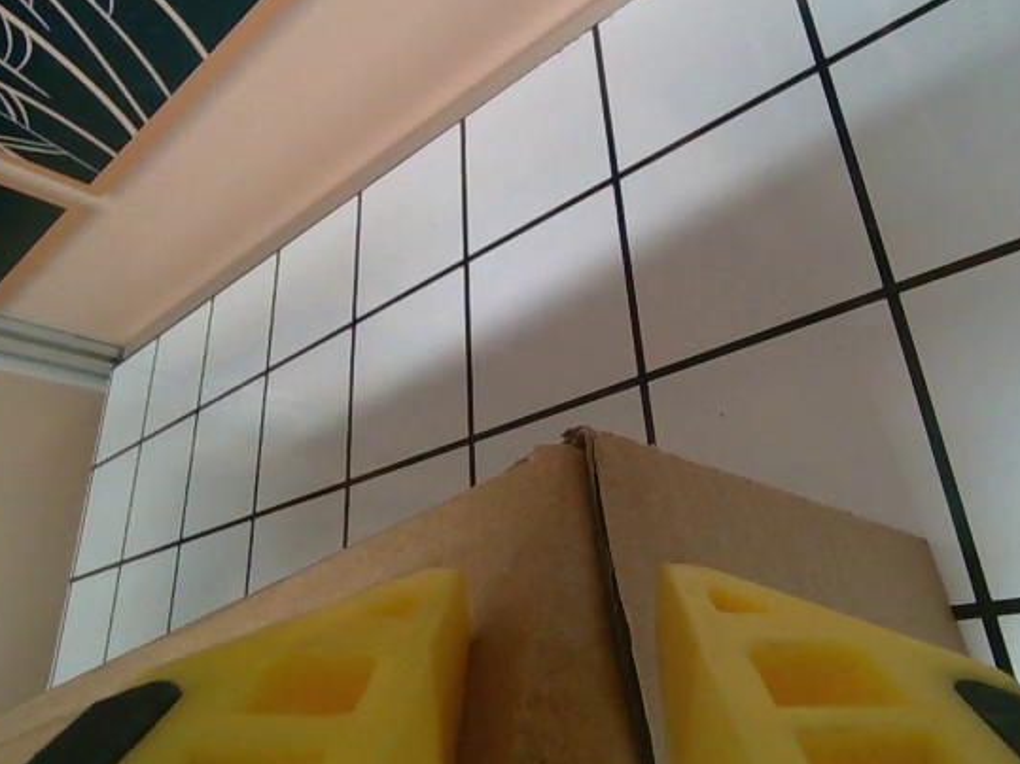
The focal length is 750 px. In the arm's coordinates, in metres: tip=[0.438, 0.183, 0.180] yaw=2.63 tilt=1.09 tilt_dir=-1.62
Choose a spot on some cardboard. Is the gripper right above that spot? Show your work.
Cardboard: at (559, 570)
Spot straight below the gripper: (564, 608)
Gap right in the image ≈ 0.001 m
Gap up in the image ≈ 0.004 m
Image right, in the arm's axes = (cos(yaw), sin(yaw)) = (cos(2.63), sin(2.63)) = (-0.872, 0.490)
Image up, in the arm's axes = (-sin(yaw), cos(yaw)) = (-0.490, -0.872)
Move = gap right × image right + gap up × image up = 0.001 × (-0.872, 0.490) + 0.004 × (-0.490, -0.872) = (-0.003, -0.003) m
Goal = tip + move = (0.438, 0.183) + (-0.003, -0.003) = (0.435, 0.180) m
Distance to move = √((-0.003)² + (-0.003)²) = 0.004 m
Lined up (within 0.02 m)? 0.004 < 0.02, so yes
